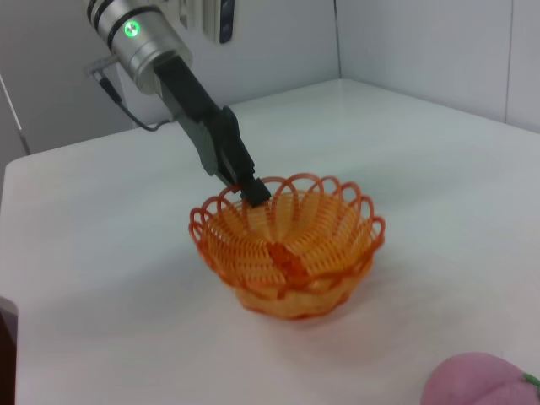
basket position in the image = x=291, y=245
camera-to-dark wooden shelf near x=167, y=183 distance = dark wooden shelf not found
